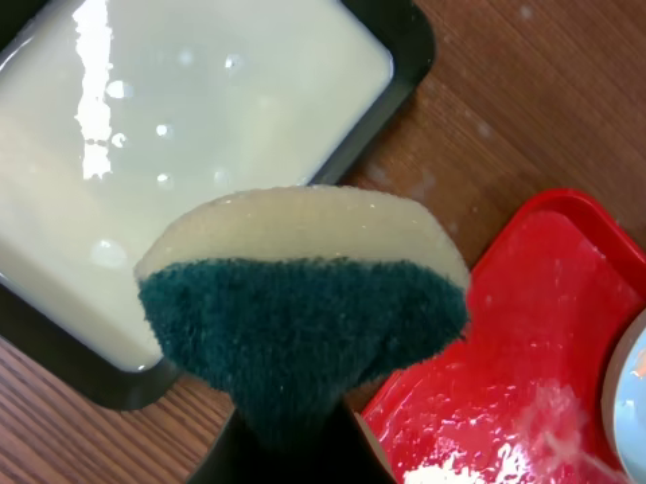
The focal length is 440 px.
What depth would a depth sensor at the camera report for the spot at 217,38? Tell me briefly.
It's roughly 0.253 m from the lens.

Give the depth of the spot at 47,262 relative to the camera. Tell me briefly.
Looks like 0.230 m.

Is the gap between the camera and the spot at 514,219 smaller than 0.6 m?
yes

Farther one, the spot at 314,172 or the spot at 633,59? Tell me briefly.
the spot at 633,59

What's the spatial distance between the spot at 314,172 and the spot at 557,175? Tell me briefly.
Estimated: 0.183 m.

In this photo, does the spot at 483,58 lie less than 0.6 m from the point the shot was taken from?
yes

